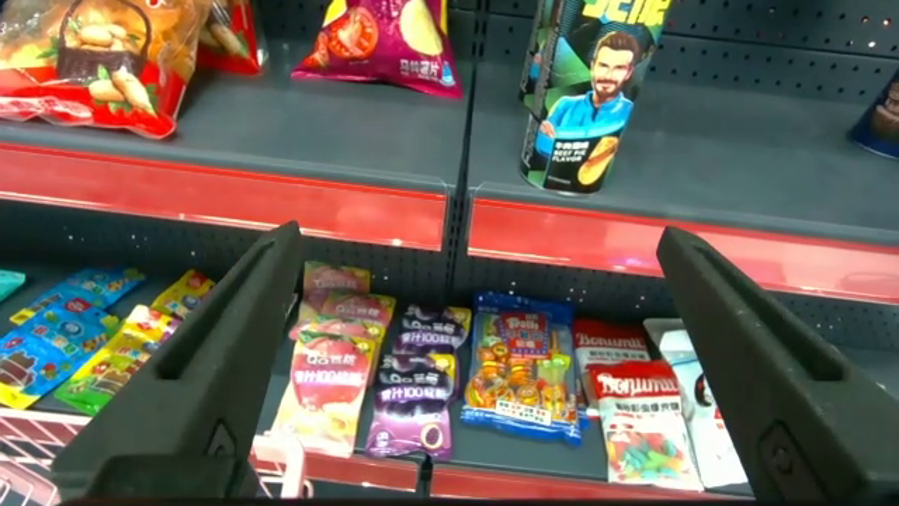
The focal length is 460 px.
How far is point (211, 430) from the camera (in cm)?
7.4
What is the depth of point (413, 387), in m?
0.64
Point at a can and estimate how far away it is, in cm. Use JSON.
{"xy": [604, 34], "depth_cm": 26.0}
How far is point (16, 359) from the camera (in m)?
0.65
